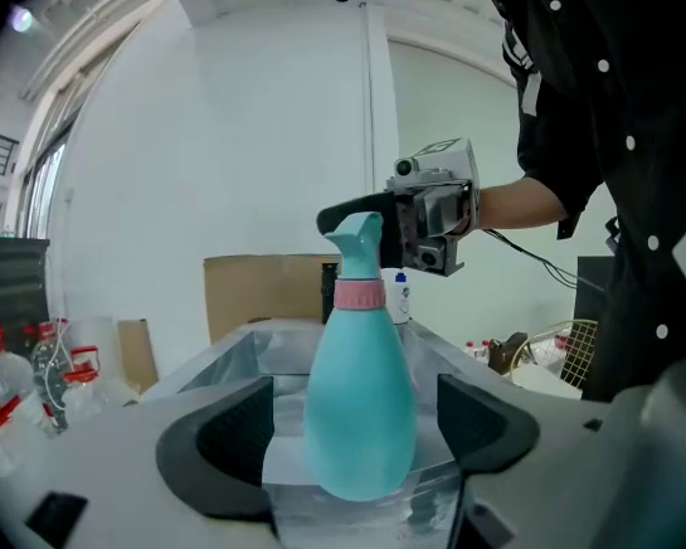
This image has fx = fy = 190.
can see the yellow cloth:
Nope.
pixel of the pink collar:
(363,296)
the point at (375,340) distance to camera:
11.3 cm.
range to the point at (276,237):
63.3 cm.
